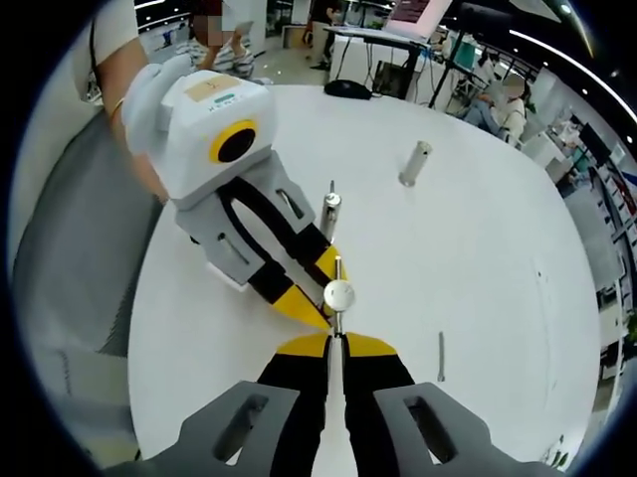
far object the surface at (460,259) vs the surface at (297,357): surface at (460,259)
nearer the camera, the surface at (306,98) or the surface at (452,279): surface at (452,279)
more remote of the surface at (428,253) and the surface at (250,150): surface at (428,253)
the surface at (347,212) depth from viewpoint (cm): 23.1
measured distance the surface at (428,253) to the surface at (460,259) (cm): 4.8
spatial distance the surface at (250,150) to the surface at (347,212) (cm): 14.4
